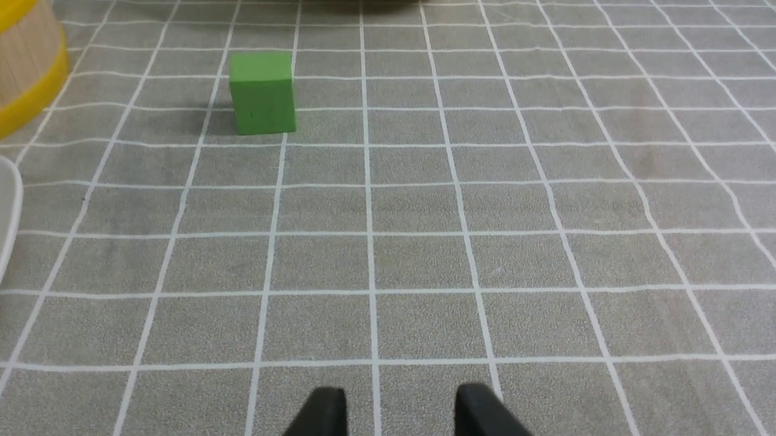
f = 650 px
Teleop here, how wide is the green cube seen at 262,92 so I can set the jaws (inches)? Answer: 1.4 inches
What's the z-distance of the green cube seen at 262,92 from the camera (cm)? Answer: 37.3 centimeters
